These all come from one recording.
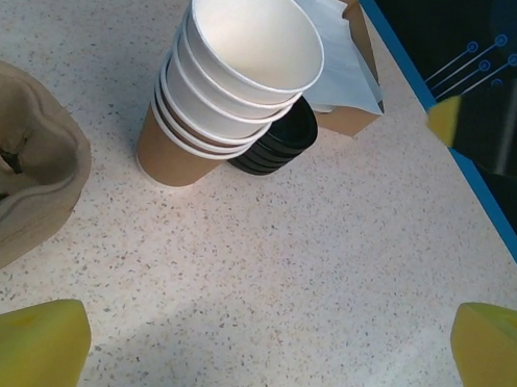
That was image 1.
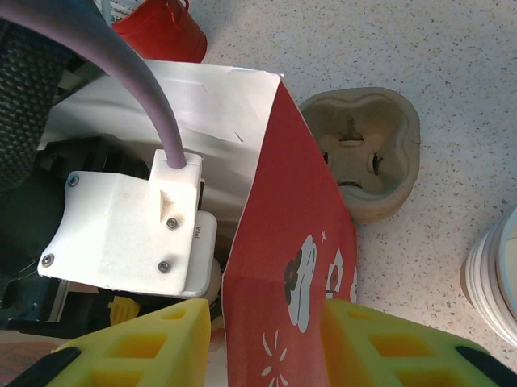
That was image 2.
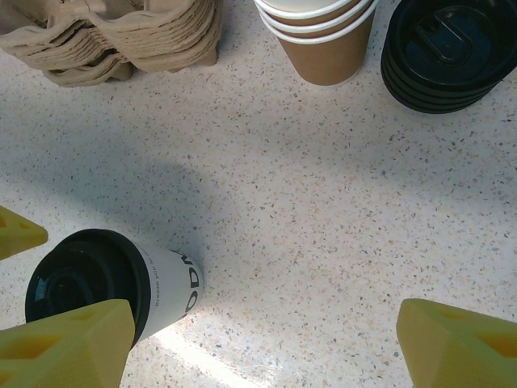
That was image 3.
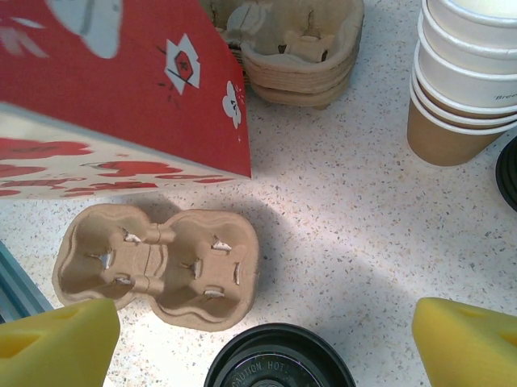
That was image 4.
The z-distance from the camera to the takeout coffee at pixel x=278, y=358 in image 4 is 169 mm.
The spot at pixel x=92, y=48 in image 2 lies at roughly 59 mm from the camera.
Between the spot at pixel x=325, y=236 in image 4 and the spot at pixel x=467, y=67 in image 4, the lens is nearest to the spot at pixel x=467, y=67 in image 4.
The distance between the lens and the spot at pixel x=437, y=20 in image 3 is 235 mm.
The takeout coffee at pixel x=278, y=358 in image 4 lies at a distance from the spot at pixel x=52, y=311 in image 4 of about 123 mm.
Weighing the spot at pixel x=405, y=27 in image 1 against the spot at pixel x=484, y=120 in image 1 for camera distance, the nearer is the spot at pixel x=484, y=120 in image 1.
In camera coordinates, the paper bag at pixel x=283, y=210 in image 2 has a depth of 106 mm.
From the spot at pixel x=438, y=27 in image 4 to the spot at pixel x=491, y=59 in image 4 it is 31 mm.
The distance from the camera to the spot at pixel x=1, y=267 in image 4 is 390 mm.
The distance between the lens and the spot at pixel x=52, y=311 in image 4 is 80 mm.
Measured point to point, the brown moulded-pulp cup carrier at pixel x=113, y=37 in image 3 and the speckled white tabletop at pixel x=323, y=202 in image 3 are 229 mm apart.
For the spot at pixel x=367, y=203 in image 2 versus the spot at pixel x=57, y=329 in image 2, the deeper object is the spot at pixel x=367, y=203 in image 2.
